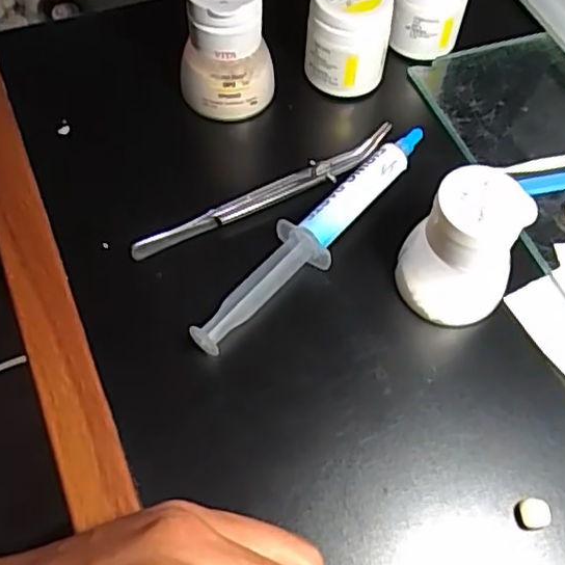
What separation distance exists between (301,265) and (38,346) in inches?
4.64

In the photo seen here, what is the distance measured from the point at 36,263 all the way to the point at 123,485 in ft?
0.358

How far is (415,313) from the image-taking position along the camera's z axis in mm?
316

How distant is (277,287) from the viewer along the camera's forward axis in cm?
31.7

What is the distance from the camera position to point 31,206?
1.107 feet

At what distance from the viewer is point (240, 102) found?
362 millimetres

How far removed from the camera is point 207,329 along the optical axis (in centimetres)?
29.1

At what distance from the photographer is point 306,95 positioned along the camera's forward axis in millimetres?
389

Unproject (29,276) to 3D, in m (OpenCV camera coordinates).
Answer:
(-0.112, -0.003, 0.317)

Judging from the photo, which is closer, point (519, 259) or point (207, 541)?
point (207, 541)

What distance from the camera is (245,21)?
326 millimetres

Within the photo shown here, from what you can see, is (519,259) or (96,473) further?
(519,259)

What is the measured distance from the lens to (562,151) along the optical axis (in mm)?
357

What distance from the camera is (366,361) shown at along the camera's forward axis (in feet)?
1.014

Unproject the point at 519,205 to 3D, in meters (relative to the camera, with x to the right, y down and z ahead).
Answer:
(0.094, -0.031, 0.268)

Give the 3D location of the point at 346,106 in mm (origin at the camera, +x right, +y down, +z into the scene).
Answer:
(36, -99, 384)

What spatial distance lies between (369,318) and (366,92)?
138 mm

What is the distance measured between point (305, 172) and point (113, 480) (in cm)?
16.8

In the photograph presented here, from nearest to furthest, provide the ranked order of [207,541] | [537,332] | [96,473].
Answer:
[207,541]
[96,473]
[537,332]

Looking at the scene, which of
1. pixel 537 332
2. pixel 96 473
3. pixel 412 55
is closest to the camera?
pixel 96 473

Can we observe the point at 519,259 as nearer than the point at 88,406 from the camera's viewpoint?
No

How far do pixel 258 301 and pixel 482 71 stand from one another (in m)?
0.198

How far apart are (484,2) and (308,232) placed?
279mm
